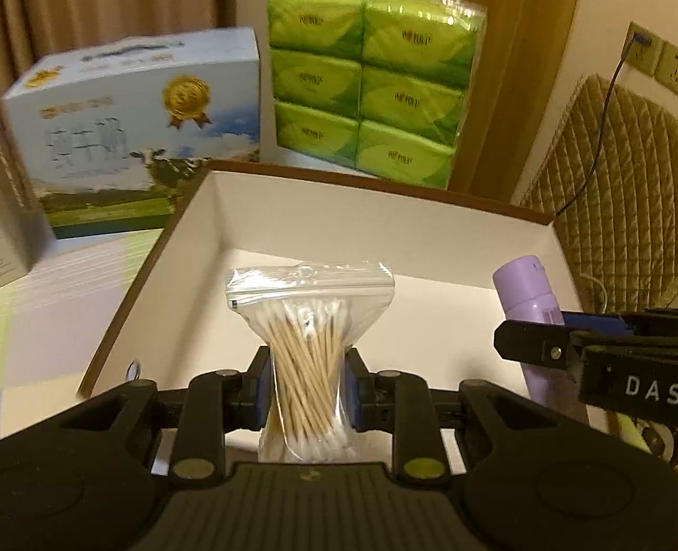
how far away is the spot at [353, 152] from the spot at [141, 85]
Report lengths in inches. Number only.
12.0
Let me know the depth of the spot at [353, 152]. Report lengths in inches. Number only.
20.8
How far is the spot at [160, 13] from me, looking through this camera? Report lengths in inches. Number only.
36.7
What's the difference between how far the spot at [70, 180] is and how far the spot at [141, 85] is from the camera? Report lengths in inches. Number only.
1.9
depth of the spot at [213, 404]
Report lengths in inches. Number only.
3.3
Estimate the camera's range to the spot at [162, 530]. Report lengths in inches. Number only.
1.7
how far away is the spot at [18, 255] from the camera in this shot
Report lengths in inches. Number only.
13.4
